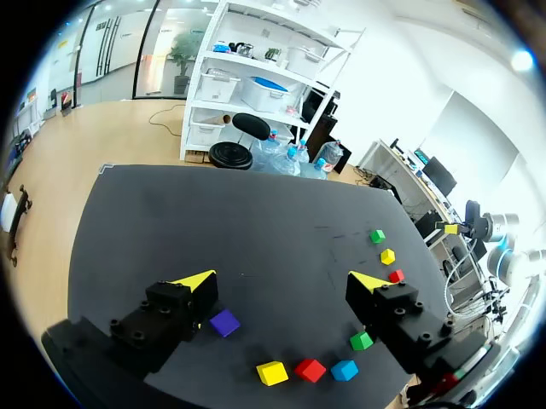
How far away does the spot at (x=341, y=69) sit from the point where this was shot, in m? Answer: About 1.14 m
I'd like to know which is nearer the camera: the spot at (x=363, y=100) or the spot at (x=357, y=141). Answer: The spot at (x=363, y=100)
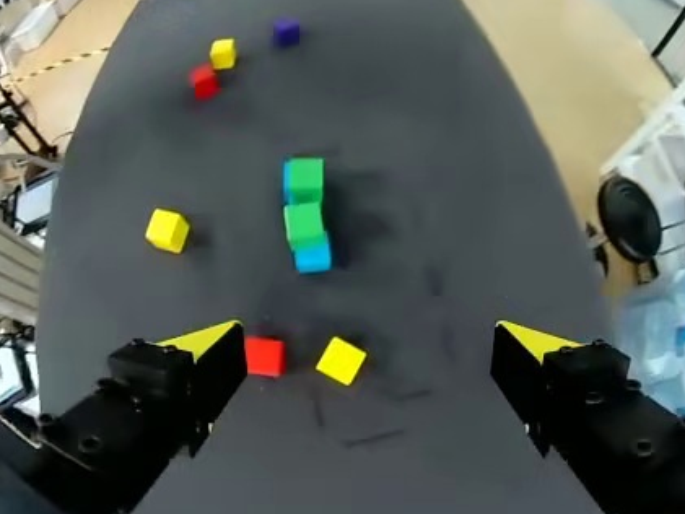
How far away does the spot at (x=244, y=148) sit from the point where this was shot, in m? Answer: About 0.37 m
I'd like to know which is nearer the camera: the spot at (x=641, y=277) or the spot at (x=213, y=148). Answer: The spot at (x=213, y=148)
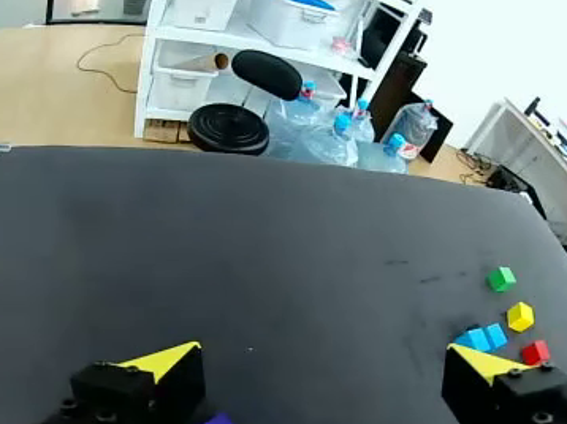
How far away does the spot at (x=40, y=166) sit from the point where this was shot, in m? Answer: About 0.33 m
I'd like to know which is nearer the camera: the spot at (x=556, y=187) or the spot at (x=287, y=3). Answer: The spot at (x=287, y=3)
